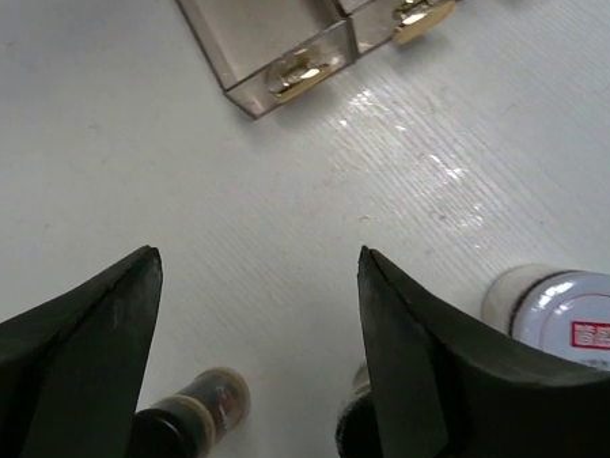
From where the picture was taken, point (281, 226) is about 35 centimetres away.
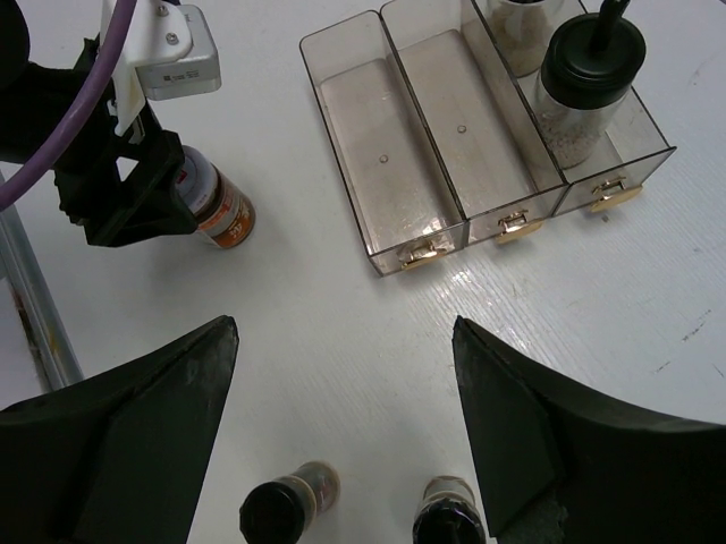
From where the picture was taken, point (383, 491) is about 36 centimetres away.
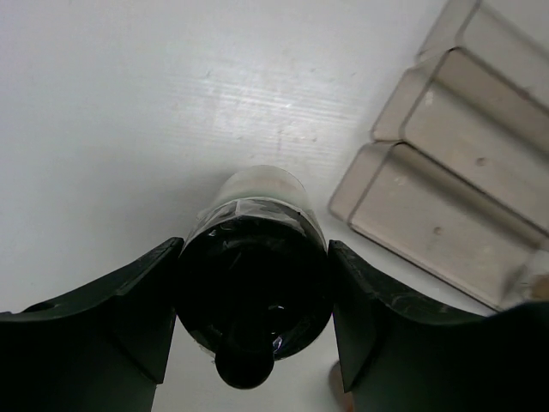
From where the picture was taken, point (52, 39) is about 27 centimetres away.
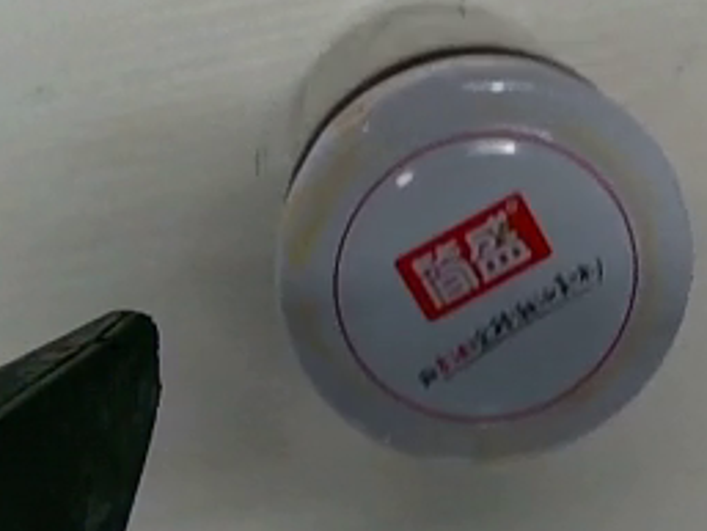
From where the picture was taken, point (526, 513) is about 28 centimetres away.
